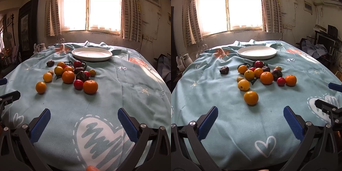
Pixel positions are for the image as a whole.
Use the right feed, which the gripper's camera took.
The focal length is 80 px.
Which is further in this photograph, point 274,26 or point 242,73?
point 274,26

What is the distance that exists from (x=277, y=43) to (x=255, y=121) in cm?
66.7

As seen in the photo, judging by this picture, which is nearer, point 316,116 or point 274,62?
point 316,116

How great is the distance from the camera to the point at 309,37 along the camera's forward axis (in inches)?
44.20

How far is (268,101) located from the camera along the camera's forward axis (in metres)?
0.227

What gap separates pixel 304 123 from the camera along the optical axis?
67 millimetres

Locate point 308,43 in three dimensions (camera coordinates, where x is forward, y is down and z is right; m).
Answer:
(1.016, -0.694, 0.894)

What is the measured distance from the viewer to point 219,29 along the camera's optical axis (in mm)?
932

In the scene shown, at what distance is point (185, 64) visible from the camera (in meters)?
0.727

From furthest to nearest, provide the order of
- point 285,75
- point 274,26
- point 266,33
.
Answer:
point 266,33 > point 274,26 > point 285,75

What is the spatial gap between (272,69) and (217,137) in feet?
1.092

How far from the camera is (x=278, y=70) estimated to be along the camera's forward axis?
292 millimetres

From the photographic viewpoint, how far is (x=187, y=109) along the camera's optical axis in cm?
18.1

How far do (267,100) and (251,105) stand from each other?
5.1 cm

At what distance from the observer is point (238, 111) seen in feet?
0.657

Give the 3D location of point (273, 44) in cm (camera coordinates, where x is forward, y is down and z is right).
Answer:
(60.4, -34.3, 14.6)

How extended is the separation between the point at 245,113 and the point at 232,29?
4.232 ft
